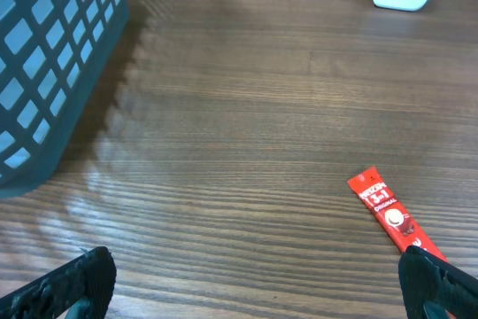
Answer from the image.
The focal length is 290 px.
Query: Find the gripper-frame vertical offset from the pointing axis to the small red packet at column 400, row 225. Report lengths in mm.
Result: Down: 98 millimeters
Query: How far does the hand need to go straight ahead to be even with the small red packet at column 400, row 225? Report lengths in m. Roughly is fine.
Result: Around 0.14 meters
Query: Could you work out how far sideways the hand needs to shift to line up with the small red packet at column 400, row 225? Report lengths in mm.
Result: Right: 132 millimeters
